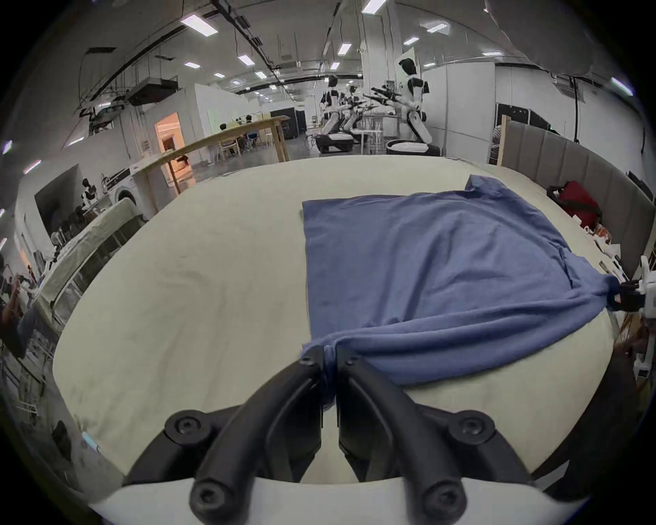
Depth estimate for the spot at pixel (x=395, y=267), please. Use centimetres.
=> 23.1 centimetres
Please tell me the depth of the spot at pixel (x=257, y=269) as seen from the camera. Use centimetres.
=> 28.3 centimetres
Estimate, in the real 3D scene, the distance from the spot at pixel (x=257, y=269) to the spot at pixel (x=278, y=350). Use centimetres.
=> 13.9 centimetres
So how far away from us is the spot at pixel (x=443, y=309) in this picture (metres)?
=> 0.176 metres
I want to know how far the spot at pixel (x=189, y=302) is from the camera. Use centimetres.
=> 24.3 centimetres
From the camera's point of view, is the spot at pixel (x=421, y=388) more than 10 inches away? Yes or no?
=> no
